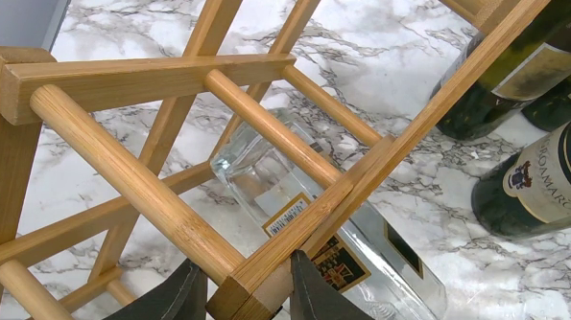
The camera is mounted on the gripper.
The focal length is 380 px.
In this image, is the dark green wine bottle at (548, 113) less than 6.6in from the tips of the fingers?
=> No
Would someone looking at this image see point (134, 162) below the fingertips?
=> No
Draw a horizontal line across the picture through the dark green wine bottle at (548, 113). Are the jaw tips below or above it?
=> Below
